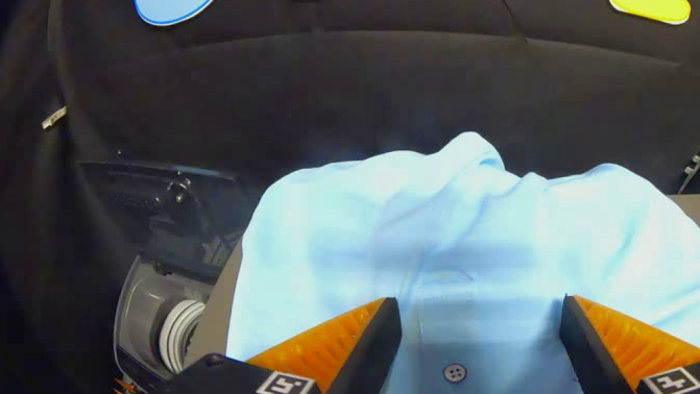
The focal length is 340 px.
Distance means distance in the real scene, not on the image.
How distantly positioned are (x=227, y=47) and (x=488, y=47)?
17.72 inches

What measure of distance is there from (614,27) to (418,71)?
0.310 metres

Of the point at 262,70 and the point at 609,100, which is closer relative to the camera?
the point at 609,100

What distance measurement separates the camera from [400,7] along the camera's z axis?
1.300 ft

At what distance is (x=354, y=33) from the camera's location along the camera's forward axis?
44.5 centimetres

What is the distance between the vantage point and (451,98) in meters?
0.472

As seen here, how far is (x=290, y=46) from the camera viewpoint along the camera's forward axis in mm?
488

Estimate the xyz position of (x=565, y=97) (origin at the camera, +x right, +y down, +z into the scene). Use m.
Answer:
(0.320, -0.174, 0.410)

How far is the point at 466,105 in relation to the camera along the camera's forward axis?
47.2 cm

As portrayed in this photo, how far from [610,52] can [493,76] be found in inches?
7.52

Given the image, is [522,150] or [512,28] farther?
[522,150]

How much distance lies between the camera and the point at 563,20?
1.077 ft

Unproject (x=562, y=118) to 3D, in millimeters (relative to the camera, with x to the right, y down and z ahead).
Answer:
(330, -142, 437)

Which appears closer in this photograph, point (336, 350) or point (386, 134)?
point (336, 350)

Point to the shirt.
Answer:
[475, 245]

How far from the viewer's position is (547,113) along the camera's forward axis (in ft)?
1.437

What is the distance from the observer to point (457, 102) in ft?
1.551

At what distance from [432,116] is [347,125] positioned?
14.7 centimetres
